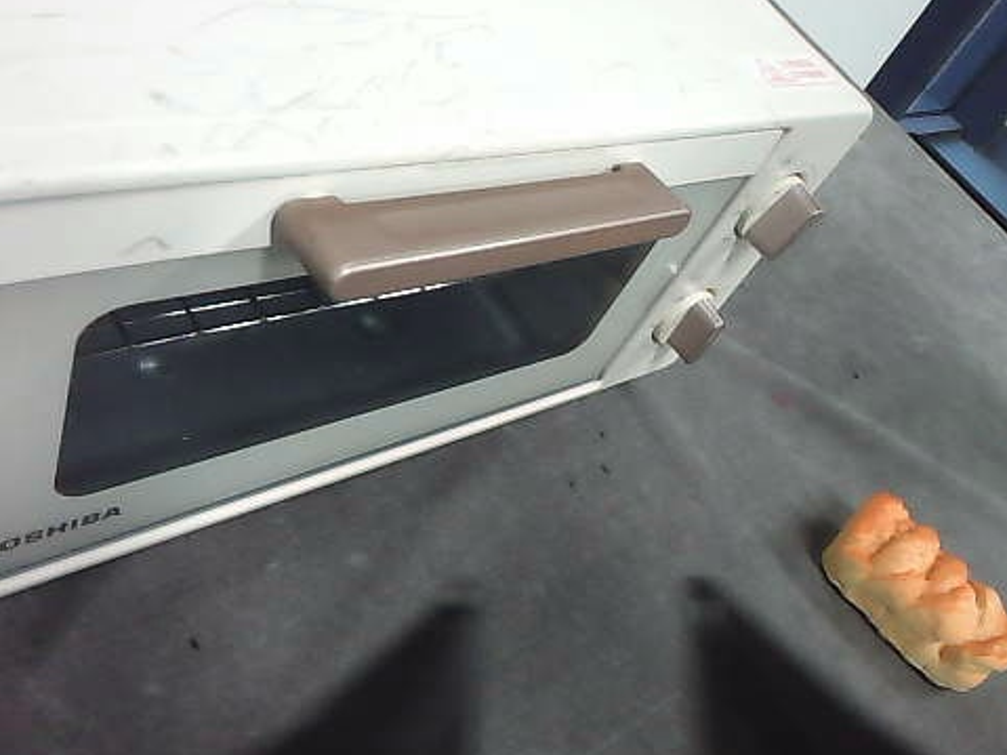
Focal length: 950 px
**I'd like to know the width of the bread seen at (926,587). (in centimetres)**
5.7 centimetres.

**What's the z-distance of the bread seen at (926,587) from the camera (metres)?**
0.484 metres.

